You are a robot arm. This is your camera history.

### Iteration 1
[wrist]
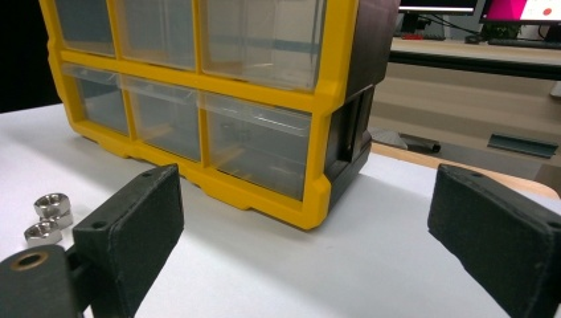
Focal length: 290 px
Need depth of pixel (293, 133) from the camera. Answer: 21.8 cm
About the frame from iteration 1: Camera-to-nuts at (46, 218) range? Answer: 23.4 cm

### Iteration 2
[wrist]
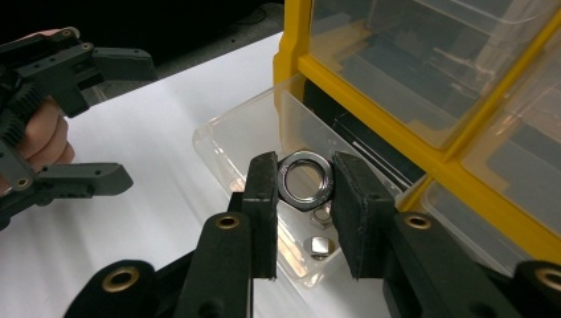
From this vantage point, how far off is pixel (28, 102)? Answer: 18.0 cm
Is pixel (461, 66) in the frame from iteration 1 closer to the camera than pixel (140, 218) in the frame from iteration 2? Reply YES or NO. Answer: NO
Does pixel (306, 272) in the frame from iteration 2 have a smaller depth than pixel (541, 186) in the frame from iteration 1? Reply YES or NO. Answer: YES
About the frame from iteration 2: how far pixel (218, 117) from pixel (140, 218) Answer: 13.6 cm
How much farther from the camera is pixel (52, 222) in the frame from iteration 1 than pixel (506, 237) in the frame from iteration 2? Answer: 8.7 cm
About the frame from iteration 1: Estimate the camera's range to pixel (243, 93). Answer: 23.5 cm
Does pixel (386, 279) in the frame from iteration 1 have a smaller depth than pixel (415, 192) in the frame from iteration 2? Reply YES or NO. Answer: NO
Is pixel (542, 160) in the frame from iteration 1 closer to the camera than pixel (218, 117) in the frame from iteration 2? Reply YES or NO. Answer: NO
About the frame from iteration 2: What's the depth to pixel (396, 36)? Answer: 14.6 cm
